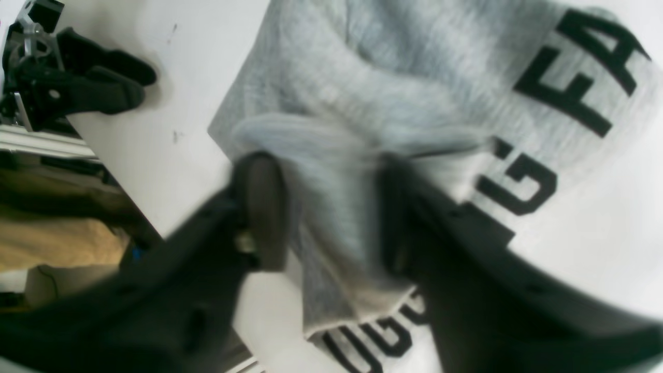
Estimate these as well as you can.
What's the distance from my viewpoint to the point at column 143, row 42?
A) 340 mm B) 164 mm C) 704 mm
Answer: A) 340 mm
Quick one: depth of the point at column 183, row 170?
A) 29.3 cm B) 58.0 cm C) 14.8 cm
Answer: A) 29.3 cm
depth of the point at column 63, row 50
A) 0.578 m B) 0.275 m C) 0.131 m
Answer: B) 0.275 m
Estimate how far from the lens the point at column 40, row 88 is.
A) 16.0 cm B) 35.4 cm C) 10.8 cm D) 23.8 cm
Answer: D) 23.8 cm
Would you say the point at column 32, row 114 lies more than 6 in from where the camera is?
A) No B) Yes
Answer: B) Yes
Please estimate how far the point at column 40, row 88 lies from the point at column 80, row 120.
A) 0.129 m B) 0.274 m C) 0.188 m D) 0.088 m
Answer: C) 0.188 m
